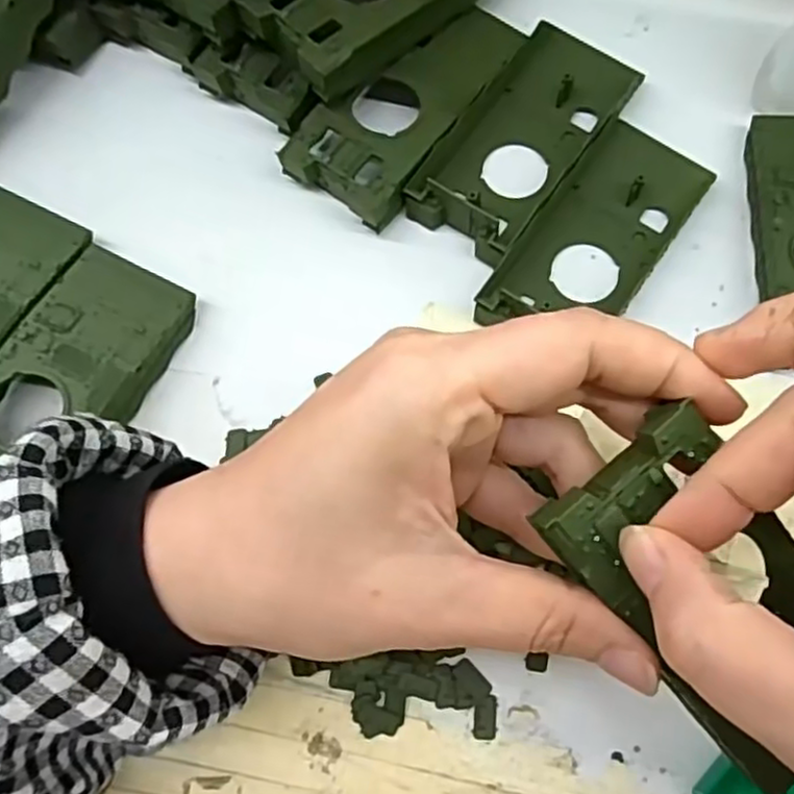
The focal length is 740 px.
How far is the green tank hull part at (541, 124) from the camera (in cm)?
28.8
